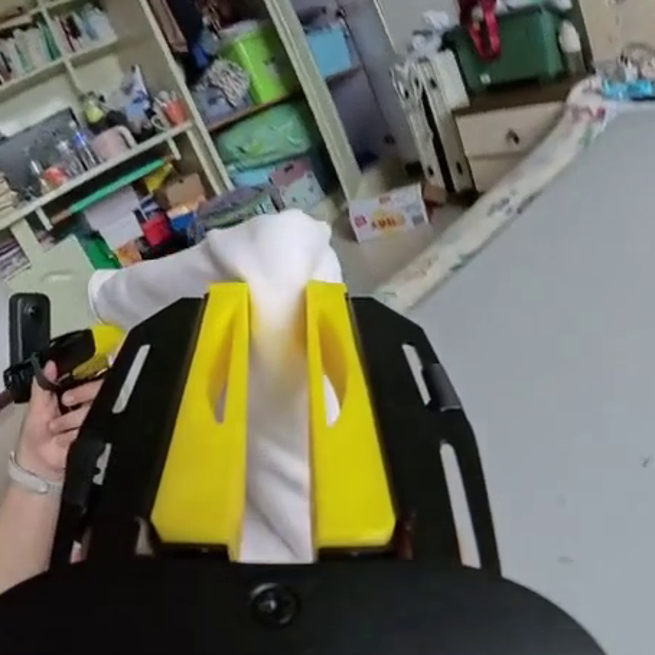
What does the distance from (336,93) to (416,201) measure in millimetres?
1175

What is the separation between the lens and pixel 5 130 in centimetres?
170.6

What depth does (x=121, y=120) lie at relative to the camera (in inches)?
75.46

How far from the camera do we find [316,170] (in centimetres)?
250.9

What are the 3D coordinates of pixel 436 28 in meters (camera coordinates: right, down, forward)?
(0.574, -1.439, 1.639)

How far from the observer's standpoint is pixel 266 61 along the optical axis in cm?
205.0

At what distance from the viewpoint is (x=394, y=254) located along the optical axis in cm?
187.6

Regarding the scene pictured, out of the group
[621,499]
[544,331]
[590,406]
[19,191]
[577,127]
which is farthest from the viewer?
[19,191]

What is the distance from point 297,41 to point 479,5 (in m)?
1.041

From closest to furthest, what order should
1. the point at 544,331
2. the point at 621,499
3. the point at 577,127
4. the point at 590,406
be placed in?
the point at 621,499, the point at 590,406, the point at 544,331, the point at 577,127

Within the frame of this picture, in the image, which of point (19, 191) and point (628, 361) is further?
point (19, 191)

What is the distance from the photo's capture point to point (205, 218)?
164.3cm

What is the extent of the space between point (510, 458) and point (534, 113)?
65.15 inches

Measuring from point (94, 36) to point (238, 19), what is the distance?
36.60 inches

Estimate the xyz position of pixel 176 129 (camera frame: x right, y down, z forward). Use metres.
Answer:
(-0.760, -1.012, 1.834)

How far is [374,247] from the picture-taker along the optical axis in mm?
2026

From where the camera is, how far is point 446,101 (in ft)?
5.852

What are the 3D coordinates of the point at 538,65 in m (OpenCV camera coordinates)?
(0.997, -1.152, 1.492)

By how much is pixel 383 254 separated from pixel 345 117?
1322mm

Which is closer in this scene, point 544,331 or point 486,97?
point 544,331

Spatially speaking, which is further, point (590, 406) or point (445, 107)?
point (445, 107)

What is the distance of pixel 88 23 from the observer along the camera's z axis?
1.746 m

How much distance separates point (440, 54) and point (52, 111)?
7.247ft
